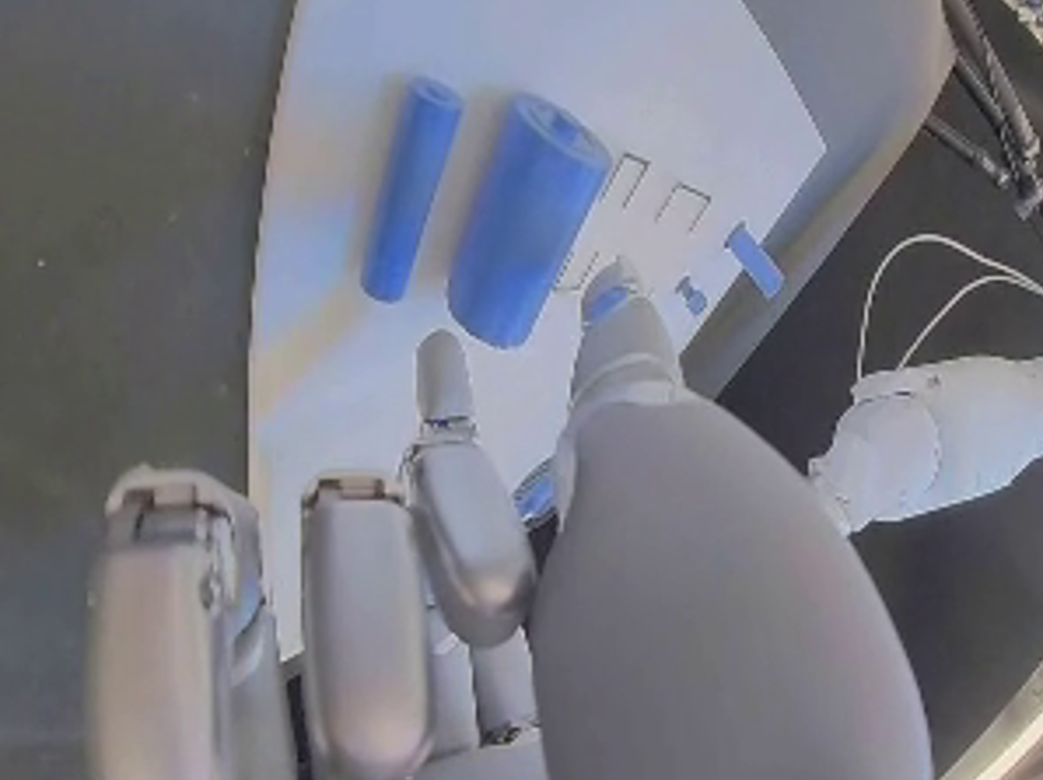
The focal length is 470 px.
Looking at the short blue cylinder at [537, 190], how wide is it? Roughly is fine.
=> I'd estimate 0.03 m.
